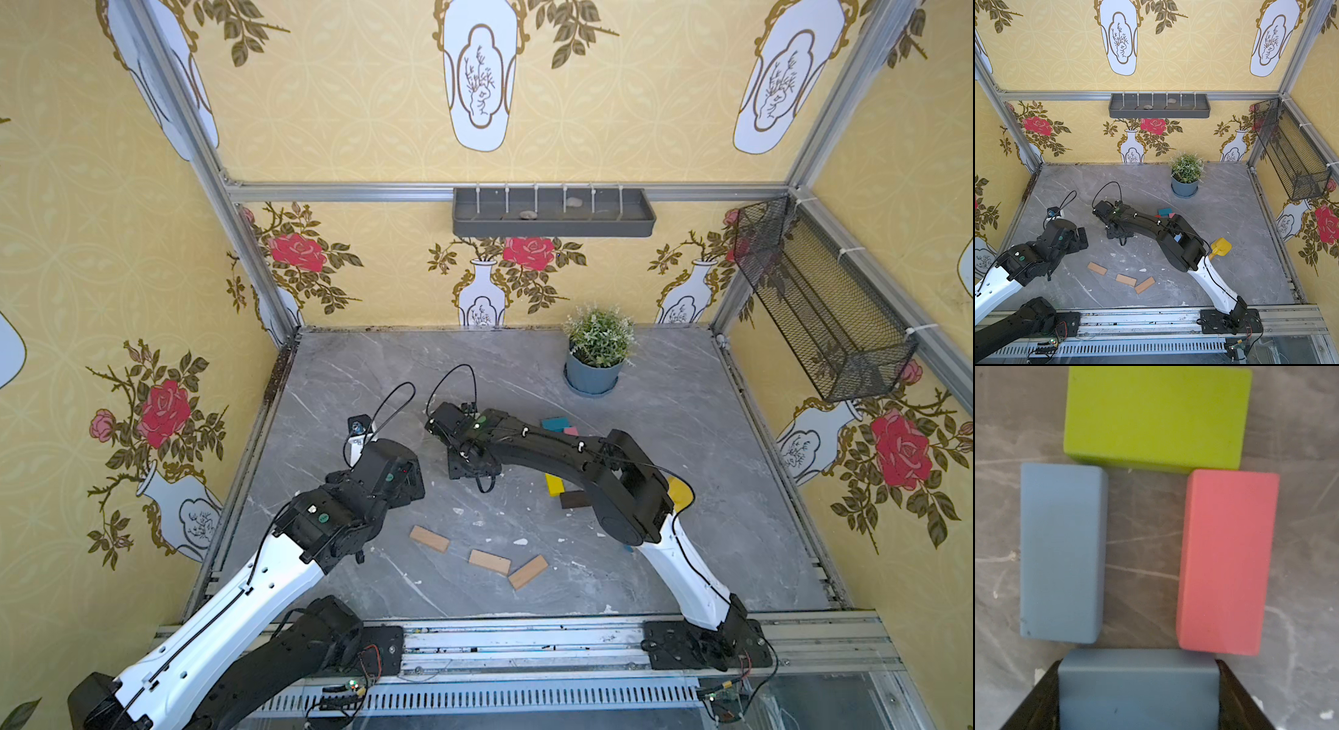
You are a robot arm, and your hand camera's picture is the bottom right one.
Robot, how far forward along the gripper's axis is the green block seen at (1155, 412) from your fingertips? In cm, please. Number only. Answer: 1.9
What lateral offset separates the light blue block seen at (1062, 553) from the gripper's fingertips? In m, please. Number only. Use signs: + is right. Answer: -0.025
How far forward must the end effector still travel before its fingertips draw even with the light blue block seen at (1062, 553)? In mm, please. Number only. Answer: 5
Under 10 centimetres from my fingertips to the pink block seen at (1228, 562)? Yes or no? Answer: yes
